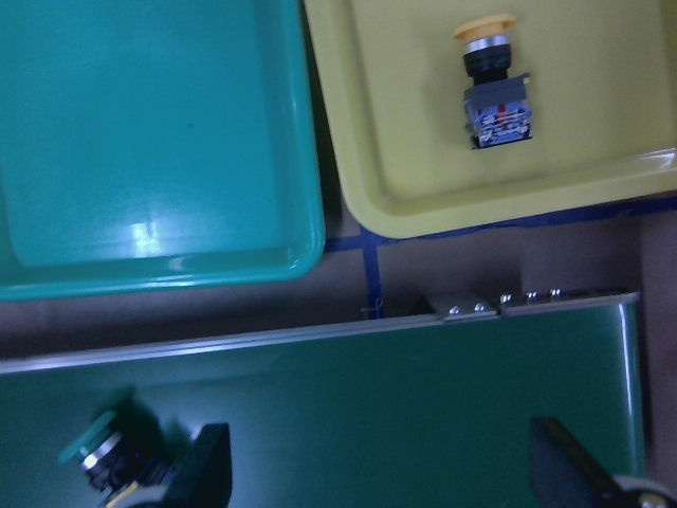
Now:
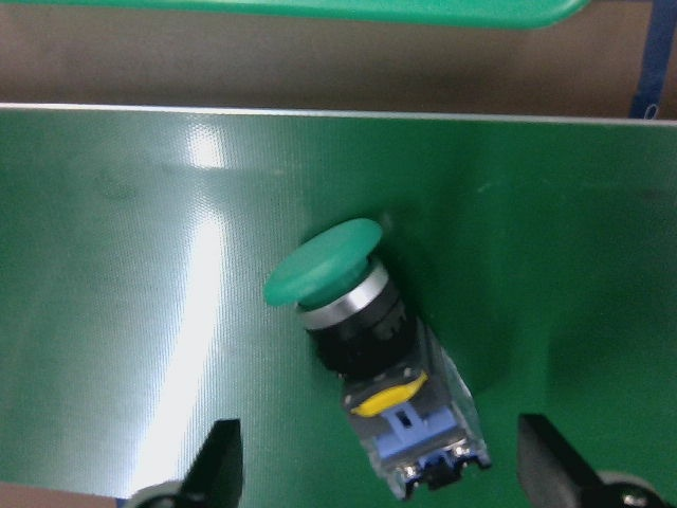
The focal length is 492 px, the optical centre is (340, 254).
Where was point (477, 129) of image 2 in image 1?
[252, 351]
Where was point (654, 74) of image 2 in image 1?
[374, 283]
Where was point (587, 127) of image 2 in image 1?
[302, 343]
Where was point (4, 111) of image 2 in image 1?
[16, 375]
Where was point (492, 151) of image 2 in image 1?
[262, 360]
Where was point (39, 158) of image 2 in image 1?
[36, 396]
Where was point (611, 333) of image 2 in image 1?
[347, 441]
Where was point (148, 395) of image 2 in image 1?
out of view
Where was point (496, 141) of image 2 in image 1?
[263, 355]
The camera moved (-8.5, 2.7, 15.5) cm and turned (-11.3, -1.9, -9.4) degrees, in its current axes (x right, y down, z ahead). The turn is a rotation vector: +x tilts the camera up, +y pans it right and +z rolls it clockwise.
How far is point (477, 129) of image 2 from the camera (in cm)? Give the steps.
Match in image 1: (252, 351)
Lens distortion: small
Without the rotation = (252, 351) rotated by (11.3, 1.9, 9.4) degrees = (264, 239)
Parallax in x = 264 - 477 = -213 px
Pixels from centre = 264 - 340 = -76 px
Depth = (focal length × move right - pixels from centre × move ahead) / parallax = (492 × (-8.5) - (-76) × 15.5) / (-213) = (-4182 - (-1178)) / (-213) = -3004 / (-213) = 14.1 cm
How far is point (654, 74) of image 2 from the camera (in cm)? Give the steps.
Match in image 1: (374, 283)
Lens distortion: small
Without the rotation = (374, 283) rotated by (11.3, 1.9, 9.4) degrees = (393, 192)
Parallax in x = 393 - 654 = -261 px
Pixels from centre = 393 - 340 = 53 px
Depth = (focal length × move right - pixels from centre × move ahead) / parallax = (492 × (-8.5) - 53 × 15.5) / (-261) = (-4182 - 821.5) / (-261) = -5003.5 / (-261) = 19.2 cm
